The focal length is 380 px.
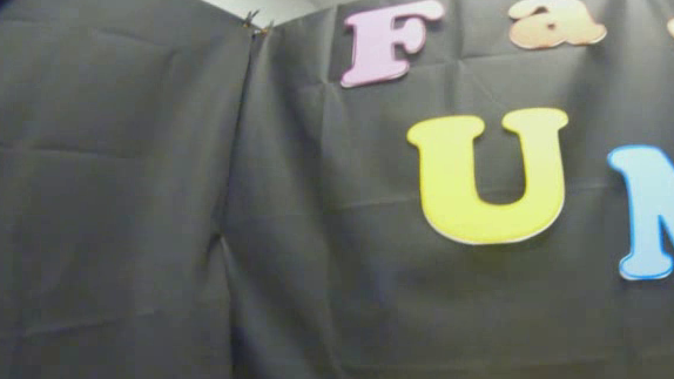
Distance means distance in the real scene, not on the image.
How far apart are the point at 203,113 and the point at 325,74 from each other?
14.58 inches

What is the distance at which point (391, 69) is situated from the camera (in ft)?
3.193

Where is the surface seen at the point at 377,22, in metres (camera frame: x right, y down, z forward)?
(0.084, -0.607, 1.083)

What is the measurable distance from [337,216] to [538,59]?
657 millimetres

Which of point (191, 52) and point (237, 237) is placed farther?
point (191, 52)

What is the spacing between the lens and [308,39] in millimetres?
1178

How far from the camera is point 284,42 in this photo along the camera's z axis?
4.048ft

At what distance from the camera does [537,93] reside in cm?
75.9

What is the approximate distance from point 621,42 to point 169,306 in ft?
4.279

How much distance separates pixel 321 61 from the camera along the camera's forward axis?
109.7 centimetres

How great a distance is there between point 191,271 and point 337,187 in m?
0.417

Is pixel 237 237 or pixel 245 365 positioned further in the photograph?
pixel 237 237

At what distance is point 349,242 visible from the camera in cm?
84.2

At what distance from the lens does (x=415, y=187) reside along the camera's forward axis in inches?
31.82

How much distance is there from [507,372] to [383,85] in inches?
33.03

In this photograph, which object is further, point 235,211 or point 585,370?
point 235,211

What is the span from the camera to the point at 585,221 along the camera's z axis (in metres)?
0.628

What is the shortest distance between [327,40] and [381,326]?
969 millimetres

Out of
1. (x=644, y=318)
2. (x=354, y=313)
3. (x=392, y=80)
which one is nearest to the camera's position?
(x=644, y=318)

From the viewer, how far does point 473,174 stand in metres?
0.756

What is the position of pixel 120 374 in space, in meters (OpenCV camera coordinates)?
(-0.492, 0.378, 0.610)

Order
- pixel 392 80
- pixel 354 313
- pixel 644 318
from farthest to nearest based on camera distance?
pixel 392 80 > pixel 354 313 > pixel 644 318

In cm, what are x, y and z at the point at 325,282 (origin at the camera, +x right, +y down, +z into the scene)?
(-2.9, 24.0, 84.7)
